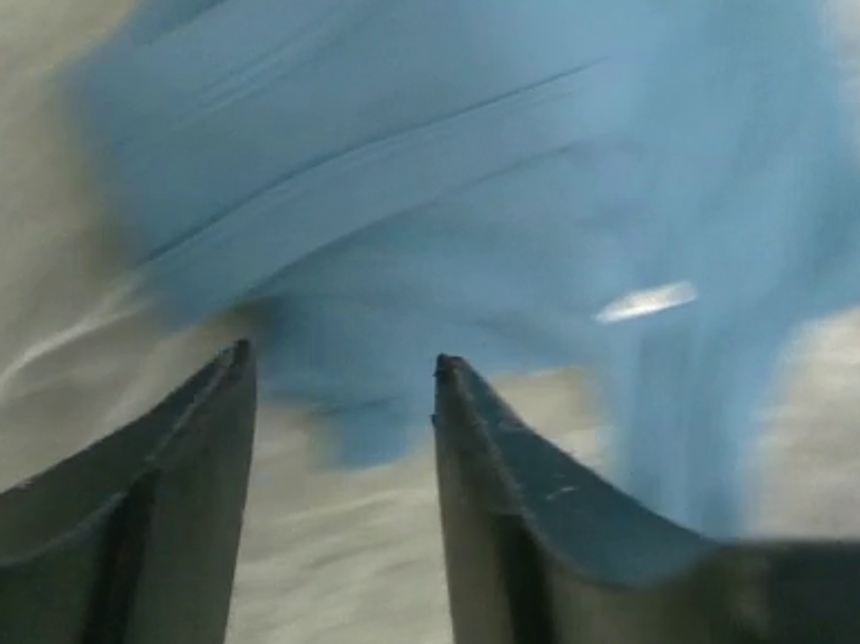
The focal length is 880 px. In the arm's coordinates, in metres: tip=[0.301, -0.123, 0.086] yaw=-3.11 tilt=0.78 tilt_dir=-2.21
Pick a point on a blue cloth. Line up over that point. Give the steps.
Blue cloth: at (482, 70)
Going straight down, the gripper lands at: (186, 256)
Offset right in the image ≈ 0.080 m
Offset up in the image ≈ 0.042 m
Image right, in the arm's axes = (cos(yaw), sin(yaw)) = (cos(-3.11), sin(-3.11)) = (-1.000, -0.032)
Image up, in the arm's axes = (-sin(yaw), cos(yaw)) = (0.032, -1.000)
Move = offset right * image right + offset up * image up = 0.080 * (-1.000, -0.032) + 0.042 * (0.032, -1.000) = (-0.079, -0.045) m
Target = tip + move = (0.301, -0.123) + (-0.079, -0.045) = (0.222, -0.168) m
Length of the move = sqrt((-0.079)^2 + (-0.045)^2) = 0.091 m
Lined up to begin with (within 0.02 m)? 0.091 >= 0.02, so no
